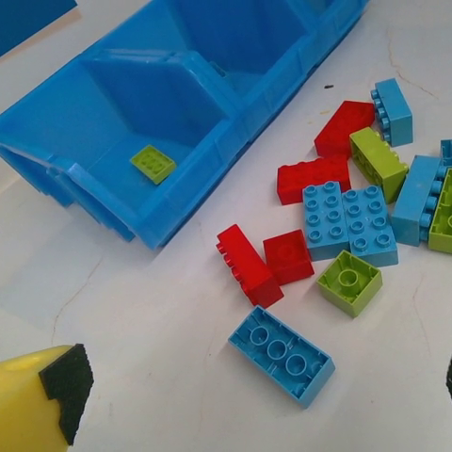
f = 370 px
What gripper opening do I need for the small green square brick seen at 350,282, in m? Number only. 0.035
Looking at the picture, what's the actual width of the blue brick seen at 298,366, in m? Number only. 0.031
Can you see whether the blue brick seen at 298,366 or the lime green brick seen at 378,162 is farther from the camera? lime green brick
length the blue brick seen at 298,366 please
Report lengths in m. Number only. 0.065
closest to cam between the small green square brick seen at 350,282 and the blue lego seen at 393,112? small green square brick
